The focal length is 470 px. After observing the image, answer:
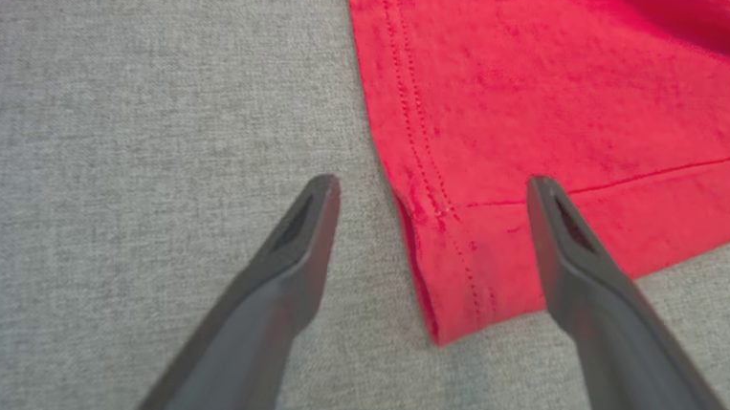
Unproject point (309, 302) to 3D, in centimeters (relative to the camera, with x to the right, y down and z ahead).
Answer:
(-1.0, 1.8, 8.8)

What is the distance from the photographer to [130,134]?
0.479ft

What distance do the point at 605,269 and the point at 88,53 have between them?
0.160 meters

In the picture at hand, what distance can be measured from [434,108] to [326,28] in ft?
0.162

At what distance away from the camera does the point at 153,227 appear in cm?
13.9

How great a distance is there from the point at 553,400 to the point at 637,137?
93 mm

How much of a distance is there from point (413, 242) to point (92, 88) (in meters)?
0.110

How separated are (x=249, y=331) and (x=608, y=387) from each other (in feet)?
0.178

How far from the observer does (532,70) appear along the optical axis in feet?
0.507

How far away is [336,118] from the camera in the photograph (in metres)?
0.154

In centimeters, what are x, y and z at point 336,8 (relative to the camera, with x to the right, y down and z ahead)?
(-1.0, -7.2, 16.7)

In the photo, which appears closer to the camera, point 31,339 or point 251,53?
point 31,339

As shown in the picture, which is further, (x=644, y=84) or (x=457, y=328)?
(x=644, y=84)

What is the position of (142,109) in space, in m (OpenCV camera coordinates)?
(-0.068, -0.030, 0.148)

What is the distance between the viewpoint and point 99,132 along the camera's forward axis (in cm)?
14.5

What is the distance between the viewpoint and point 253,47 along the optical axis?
15.9 centimetres

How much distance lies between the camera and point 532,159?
0.149 m

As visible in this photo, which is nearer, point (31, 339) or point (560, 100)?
point (31, 339)

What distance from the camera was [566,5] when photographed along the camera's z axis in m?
0.160

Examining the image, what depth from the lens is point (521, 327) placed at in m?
0.142

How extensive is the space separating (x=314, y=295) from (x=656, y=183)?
0.127m
